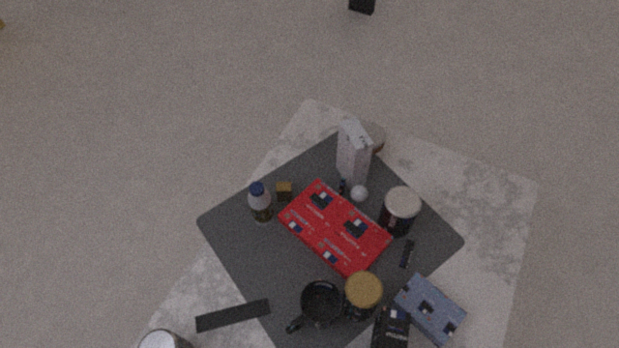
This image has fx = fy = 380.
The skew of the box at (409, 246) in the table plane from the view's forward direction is 24 deg.
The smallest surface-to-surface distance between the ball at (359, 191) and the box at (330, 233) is 1.8 cm.
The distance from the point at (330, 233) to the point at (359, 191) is 11.9 cm.
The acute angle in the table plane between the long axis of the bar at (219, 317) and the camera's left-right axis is 15 deg.
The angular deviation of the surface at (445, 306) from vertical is 90 deg.
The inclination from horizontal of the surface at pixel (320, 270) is 0 deg.
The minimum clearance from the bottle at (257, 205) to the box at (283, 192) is 2.3 cm.
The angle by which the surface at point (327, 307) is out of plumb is 90 deg.
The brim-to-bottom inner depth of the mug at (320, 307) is 8.3 cm.
